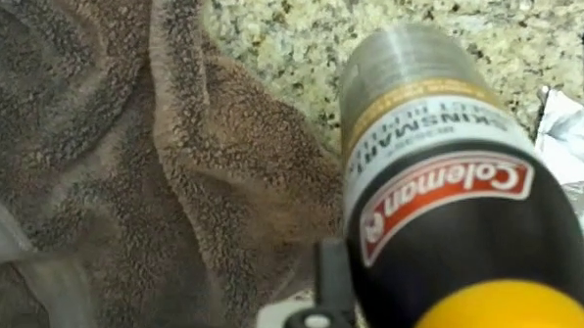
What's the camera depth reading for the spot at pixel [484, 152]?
15.1 centimeters

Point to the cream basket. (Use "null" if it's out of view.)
null

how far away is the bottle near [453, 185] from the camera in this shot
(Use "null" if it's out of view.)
14.4 centimeters

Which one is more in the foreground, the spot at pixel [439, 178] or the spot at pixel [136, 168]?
the spot at pixel [439, 178]

